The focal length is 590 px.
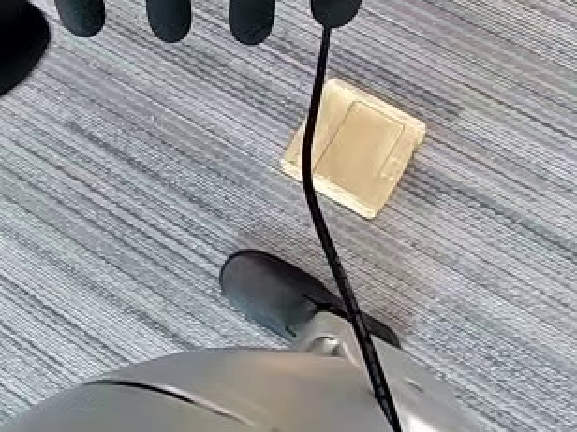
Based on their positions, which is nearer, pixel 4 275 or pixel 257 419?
pixel 257 419

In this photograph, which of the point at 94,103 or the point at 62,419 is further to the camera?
the point at 94,103

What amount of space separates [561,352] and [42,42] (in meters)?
0.599

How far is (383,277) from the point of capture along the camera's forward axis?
1.875ft

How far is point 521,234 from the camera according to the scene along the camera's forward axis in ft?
1.884

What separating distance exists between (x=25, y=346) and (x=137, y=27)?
34.0 centimetres

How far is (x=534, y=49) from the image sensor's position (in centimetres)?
56.6

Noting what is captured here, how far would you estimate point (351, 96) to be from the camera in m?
0.556

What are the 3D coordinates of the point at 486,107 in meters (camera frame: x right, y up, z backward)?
(0.176, 0.100, -0.568)

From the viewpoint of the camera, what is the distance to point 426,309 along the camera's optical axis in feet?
1.888

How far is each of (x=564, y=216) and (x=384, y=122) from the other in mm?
177

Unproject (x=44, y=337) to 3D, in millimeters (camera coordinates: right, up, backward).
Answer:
(-242, -121, -569)

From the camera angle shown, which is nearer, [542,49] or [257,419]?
[257,419]

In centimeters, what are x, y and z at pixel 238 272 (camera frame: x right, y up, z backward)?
(-4.7, -5.2, -55.2)

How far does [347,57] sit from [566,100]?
0.194 metres

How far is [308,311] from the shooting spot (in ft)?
1.771

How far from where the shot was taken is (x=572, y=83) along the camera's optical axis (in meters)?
0.568

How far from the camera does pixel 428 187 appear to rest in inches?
22.44

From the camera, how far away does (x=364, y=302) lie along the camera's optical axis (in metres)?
0.572

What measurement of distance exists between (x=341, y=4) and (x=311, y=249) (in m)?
0.393

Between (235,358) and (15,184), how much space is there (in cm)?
48.1
